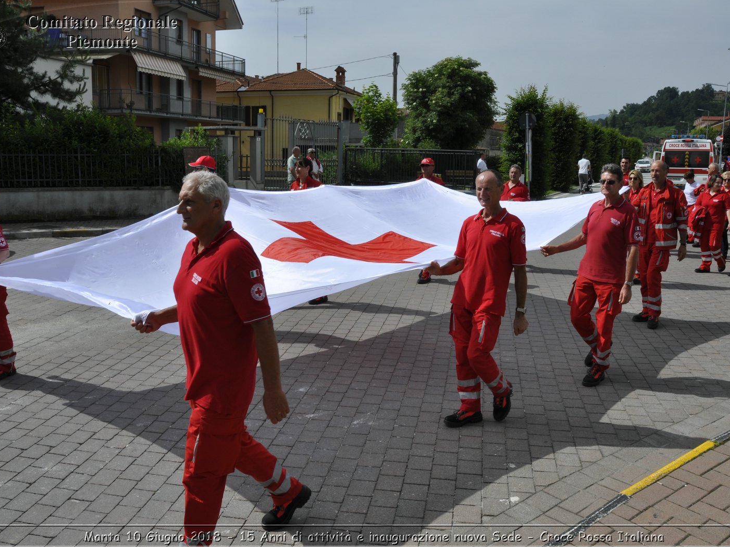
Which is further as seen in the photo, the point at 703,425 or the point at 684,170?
the point at 684,170

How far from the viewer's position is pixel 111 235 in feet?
22.0

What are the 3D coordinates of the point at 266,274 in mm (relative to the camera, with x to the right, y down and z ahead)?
(-996, 5, 6633)

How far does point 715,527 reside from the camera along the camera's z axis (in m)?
3.84

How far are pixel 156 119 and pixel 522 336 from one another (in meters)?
39.4

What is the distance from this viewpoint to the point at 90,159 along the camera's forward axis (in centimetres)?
1934

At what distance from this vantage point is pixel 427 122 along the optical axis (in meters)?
33.6

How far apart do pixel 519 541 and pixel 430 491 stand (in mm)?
738

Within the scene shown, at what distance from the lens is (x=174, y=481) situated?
4.51 m

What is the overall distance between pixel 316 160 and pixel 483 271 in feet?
44.8

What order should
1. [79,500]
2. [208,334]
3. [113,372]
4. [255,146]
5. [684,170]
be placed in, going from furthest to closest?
[684,170]
[255,146]
[113,372]
[79,500]
[208,334]

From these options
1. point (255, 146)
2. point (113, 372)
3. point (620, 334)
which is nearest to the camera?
point (113, 372)

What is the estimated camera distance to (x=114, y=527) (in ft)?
12.9

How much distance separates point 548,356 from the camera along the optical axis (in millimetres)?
7329

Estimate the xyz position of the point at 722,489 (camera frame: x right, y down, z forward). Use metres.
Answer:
(2.36, 1.43, 4.29)

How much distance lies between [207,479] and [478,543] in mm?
1611

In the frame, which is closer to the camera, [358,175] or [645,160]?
[358,175]

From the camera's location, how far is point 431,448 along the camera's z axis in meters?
5.00

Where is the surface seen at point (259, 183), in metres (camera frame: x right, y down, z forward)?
(-4.04, -3.46, 25.16)

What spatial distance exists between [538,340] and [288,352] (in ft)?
10.0

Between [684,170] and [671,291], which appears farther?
[684,170]

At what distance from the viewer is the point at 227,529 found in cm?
392

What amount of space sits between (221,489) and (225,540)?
0.65 m
